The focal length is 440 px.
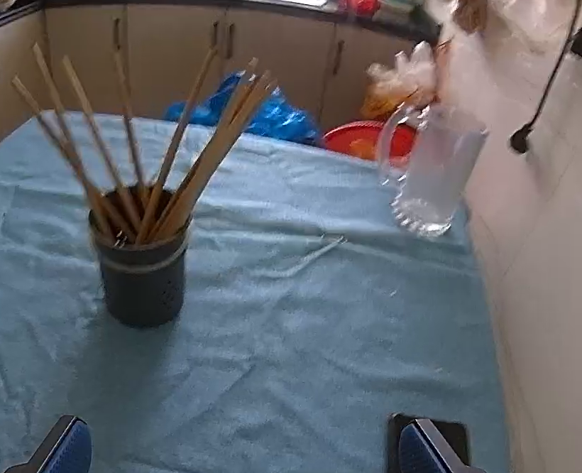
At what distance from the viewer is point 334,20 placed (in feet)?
4.308

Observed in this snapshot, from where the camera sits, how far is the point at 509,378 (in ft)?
1.872

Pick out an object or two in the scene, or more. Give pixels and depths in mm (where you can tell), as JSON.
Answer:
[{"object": "clear glass mug", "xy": [434, 181]}, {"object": "chopsticks", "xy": [162, 176], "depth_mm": 340}]

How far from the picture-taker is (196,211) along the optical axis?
490 millimetres

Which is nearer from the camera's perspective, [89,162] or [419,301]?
[419,301]

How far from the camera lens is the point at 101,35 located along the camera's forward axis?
4.557 feet

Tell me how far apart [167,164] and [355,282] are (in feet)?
0.736

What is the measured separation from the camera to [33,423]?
26.7 cm

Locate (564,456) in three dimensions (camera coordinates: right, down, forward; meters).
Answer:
(0.330, 0.237, 0.388)

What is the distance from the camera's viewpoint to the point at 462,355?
1.309 ft

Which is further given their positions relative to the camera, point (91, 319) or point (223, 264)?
point (223, 264)

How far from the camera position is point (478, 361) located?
0.396m

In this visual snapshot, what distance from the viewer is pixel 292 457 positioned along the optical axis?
29.3 cm

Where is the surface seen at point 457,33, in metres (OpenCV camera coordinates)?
(0.485, -0.594, 1.098)

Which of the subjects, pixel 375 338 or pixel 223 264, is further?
pixel 223 264

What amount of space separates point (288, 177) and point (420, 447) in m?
0.496

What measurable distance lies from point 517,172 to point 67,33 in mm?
1553

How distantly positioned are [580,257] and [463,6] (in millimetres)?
710
